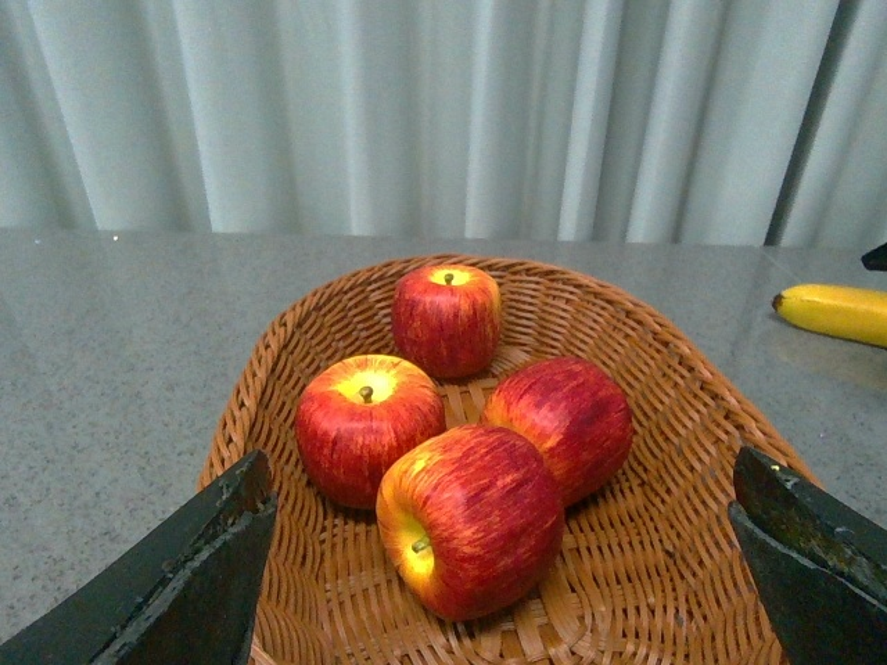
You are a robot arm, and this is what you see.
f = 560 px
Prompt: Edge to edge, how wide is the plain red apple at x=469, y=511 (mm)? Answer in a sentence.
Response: That'd be about 70 mm.

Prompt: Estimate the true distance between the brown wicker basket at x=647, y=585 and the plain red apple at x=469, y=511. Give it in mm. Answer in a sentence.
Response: It comes to 100 mm.

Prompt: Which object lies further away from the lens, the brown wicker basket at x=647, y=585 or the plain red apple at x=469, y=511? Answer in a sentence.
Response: The brown wicker basket sits farther back.

